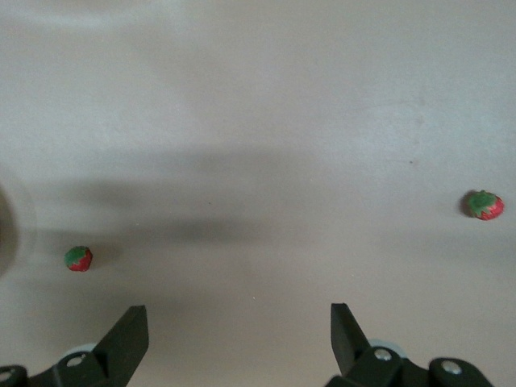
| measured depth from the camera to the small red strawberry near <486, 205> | 331 millimetres |
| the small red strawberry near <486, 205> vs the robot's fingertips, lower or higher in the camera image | Higher |
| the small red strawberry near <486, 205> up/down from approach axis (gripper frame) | 28 millimetres up |
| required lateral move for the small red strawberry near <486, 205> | Right |
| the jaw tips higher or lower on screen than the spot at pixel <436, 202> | Lower |
